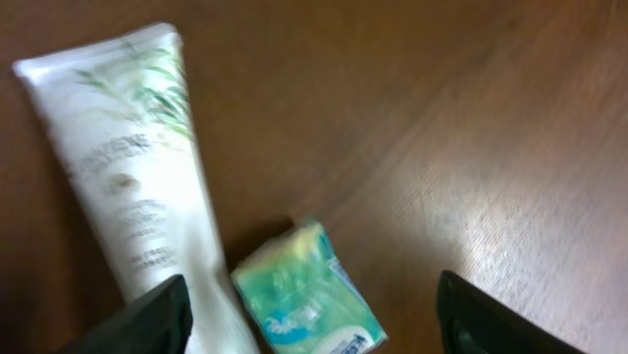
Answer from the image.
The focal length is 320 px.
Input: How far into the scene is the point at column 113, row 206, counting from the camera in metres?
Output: 0.127
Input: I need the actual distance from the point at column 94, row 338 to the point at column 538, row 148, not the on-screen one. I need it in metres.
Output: 0.281
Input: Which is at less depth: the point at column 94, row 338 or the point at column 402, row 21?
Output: point at column 94, row 338
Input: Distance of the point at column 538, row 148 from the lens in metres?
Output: 0.239
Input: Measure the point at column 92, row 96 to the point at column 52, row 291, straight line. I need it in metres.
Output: 0.093
